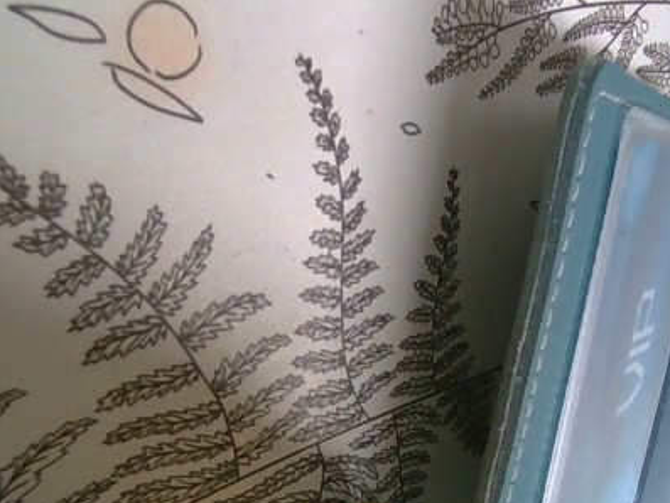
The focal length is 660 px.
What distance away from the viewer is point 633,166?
0.08 metres

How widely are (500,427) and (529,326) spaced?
1.4 cm

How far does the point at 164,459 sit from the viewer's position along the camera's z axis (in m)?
0.07

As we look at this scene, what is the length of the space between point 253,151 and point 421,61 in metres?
0.03

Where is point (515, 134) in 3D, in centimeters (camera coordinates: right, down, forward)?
(2.6, -1.7, 9.8)

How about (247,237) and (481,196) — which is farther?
(481,196)

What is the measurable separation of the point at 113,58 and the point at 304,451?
5.3cm

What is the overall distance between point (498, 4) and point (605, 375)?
52 mm

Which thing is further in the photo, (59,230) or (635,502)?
(635,502)

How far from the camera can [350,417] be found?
0.09 meters

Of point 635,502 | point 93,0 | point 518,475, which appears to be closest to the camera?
point 93,0

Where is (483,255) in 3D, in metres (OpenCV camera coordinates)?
(0.022, 0.001, 0.099)

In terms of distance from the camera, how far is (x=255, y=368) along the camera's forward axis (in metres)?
0.08

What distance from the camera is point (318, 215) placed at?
0.08 meters

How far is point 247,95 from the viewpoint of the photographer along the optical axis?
0.07 m

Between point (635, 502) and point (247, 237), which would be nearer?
point (247, 237)

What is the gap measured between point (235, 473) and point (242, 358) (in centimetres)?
1.5

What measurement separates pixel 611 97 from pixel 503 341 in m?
0.04

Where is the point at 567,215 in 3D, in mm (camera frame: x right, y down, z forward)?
(26, -4, 74)

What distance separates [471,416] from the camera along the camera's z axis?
105 mm

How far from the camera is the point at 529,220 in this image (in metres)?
0.10

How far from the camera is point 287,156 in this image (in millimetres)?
75

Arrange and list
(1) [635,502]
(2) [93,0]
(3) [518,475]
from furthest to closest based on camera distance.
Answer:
1. (1) [635,502]
2. (3) [518,475]
3. (2) [93,0]
